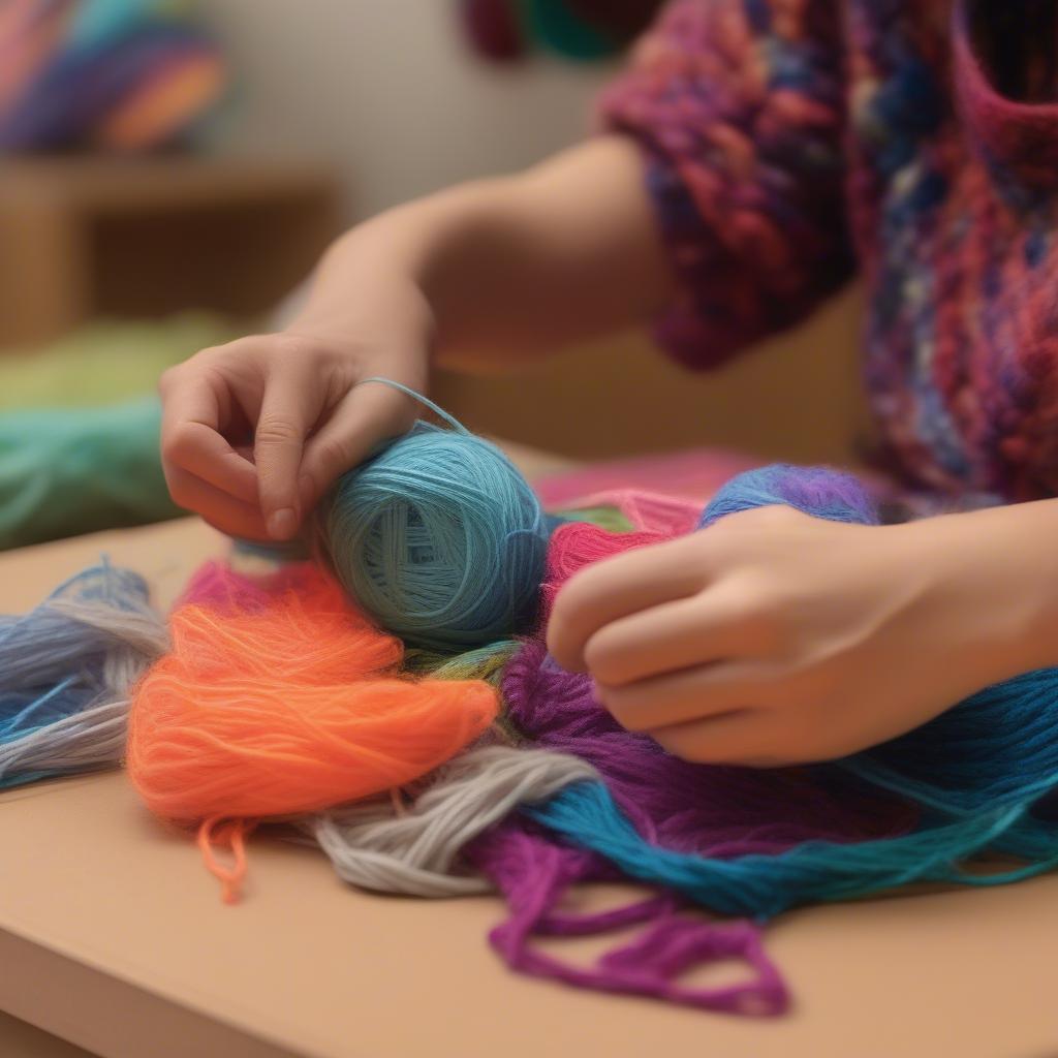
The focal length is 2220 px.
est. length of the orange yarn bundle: 11.2 centimeters
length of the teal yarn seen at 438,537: 9.6 centimeters
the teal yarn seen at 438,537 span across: 6.8 centimeters
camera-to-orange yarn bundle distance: 67.4 centimeters
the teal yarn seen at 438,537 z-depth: 72.2 centimeters
